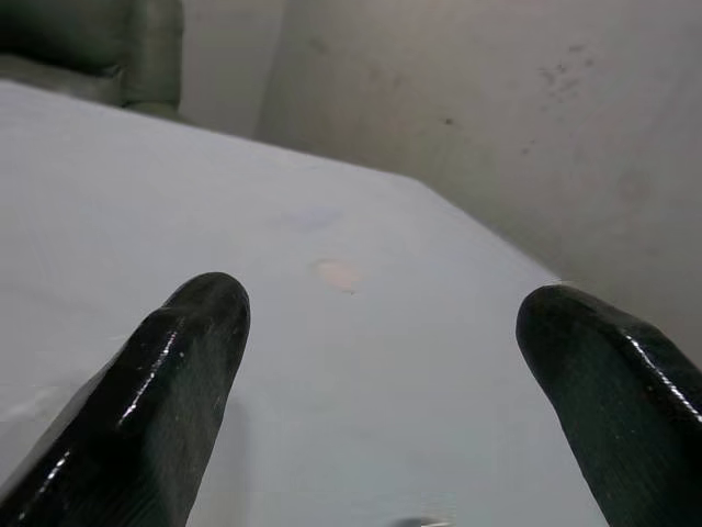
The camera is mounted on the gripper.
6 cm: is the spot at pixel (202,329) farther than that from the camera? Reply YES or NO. YES
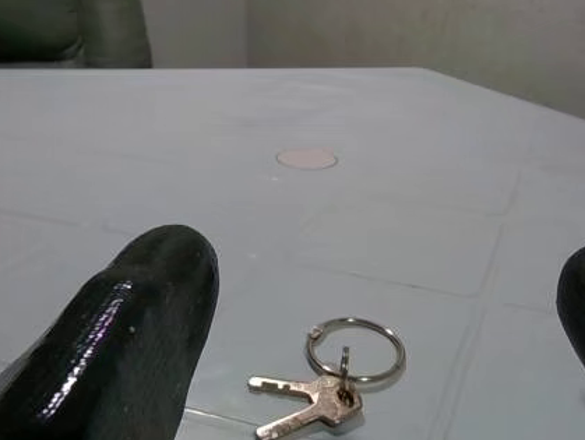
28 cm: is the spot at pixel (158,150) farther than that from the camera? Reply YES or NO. YES
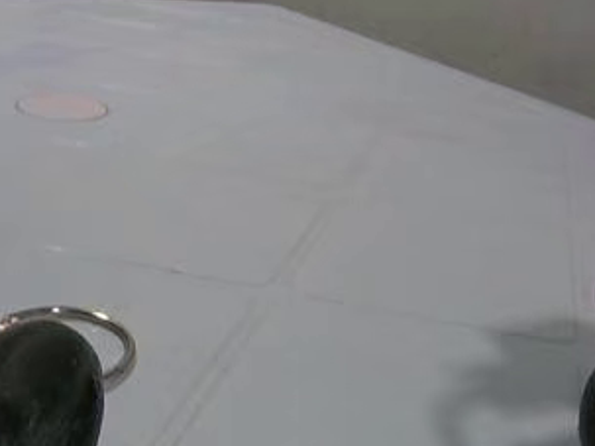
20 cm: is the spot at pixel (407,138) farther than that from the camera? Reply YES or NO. YES
